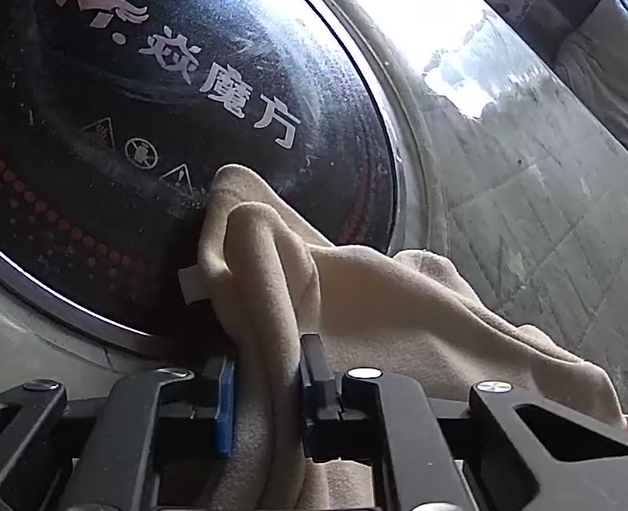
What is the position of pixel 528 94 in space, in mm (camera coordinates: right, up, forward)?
(187, 134, 477)

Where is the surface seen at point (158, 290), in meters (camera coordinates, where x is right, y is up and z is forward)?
(-0.045, -0.010, 0.169)

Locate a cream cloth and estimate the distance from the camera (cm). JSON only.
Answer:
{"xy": [384, 290], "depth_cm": 18.2}

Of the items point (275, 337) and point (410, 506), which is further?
point (275, 337)

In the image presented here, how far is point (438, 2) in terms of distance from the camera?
0.43 m

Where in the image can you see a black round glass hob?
[104,58]

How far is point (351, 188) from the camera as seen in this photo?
0.825 feet

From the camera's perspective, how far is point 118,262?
0.16m

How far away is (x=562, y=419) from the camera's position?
8.4cm

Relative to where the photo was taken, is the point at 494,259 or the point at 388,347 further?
the point at 494,259

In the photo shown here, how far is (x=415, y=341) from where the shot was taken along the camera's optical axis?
0.18 m

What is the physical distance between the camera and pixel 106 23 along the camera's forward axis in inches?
7.79

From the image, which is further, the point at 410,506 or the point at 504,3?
the point at 504,3

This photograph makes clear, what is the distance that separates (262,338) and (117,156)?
0.259 feet

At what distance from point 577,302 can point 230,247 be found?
10.94 inches

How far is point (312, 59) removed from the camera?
0.28 m

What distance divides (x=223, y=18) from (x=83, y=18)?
0.07 meters

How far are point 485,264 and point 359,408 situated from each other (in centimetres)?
20.6

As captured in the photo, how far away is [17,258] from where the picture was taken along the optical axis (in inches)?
5.62
